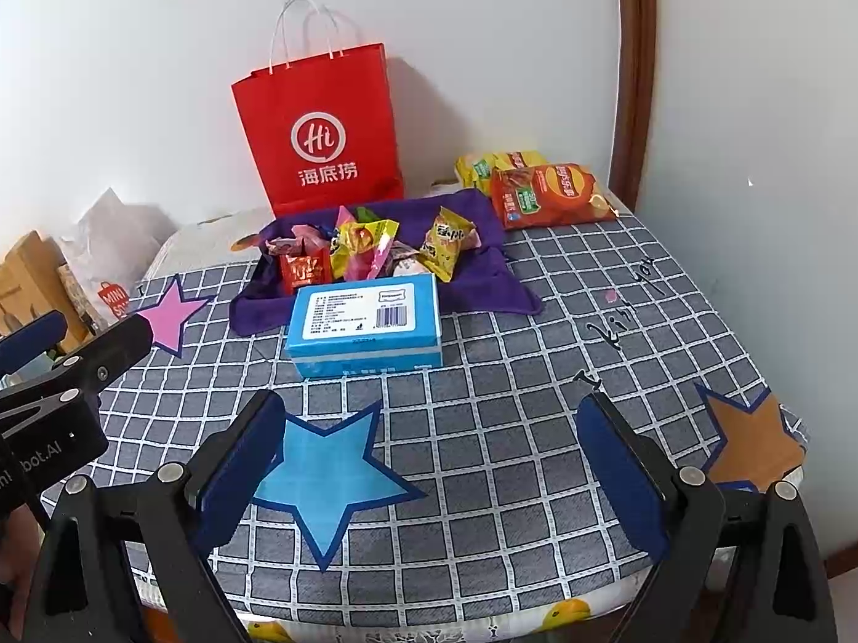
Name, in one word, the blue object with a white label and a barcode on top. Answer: Box
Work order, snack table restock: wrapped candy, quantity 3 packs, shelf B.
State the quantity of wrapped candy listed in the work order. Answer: The work order lists 3 packs of wrapped candy.
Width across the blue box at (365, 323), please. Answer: About 10.0 cm
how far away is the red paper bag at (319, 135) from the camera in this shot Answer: About 51.5 cm
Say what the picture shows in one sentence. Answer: The picture shows a robot gripper facing a table that holds wrapped snacks, a blue box and several bags.
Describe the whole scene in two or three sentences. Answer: A table with a grey checked, star-patterned cover stands against a pale wall, with packaged snacks piled on a purple cloth and a blue box in front of them. A red paper bag stands behind the pile, with snack bags to its right and a white bag at the left. Dark gripper jaws with blue pads reach in from the bottom of the view.
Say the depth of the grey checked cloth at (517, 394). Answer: About 35.6 cm
